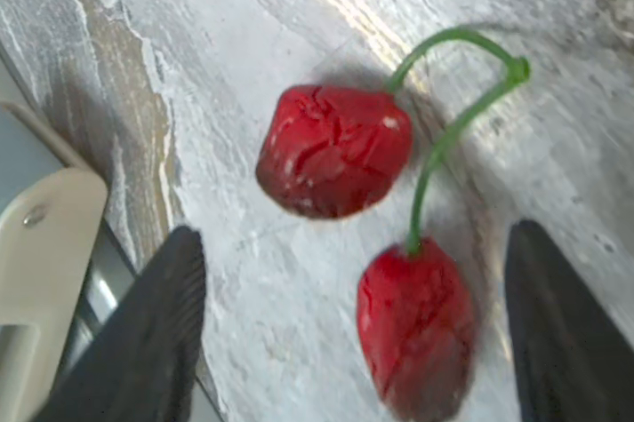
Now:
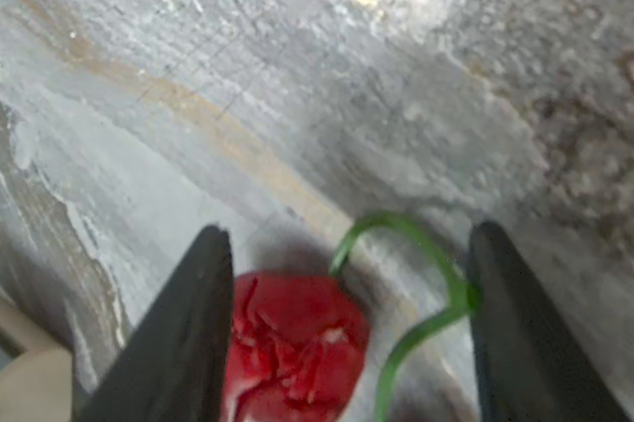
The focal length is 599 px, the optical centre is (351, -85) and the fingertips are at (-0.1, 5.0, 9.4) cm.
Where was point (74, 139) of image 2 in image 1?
out of view
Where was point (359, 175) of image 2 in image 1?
[431, 6]
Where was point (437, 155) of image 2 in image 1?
out of view
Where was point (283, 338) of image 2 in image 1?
[346, 116]
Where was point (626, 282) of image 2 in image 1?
out of view
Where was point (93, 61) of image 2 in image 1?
out of view
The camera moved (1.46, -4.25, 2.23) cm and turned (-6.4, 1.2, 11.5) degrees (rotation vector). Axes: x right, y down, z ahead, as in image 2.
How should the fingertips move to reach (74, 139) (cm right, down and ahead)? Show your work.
Match in image 1: out of view, so can't triangulate
Depth ≈ 14.4 cm
Right of the camera ≈ -6.6 cm
Down from the camera ≈ 5.1 cm
Offset = (right, down, depth) − fingertips = (-6.6, 5.1, 14.4) − (-0.1, 5.0, 9.4) = (-6.5, 0.1, 5.0) cm
Between the fingers? no
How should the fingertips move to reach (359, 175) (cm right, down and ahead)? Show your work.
Match in image 1: (431, 6)
Lens distortion: small
Without the rotation = (431, 6) rotated by (6.4, -1.2, -11.5) degrees = (427, -78)
Shift in y = -78 − 175 = -253 px
Pixels from centre = -78 − (-85) = 7 px
Depth = (focal length × move down − pixels from centre × move ahead) / shift = (599 × (-4.25) − 7 × 2.23) / (-253) = (-2545.75 − 15.61) / (-253) = -2561.36 / (-253) = 10.1 cm
Right of the camera ≈ 0.2 cm
Down from the camera ≈ 4.2 cm
Offset = (right, down, depth) − fingertips = (0.2, 4.2, 10.1) − (-0.1, 5.0, 9.4) = (0.3, -0.8, 0.7) cm
Between the fingers? maybe
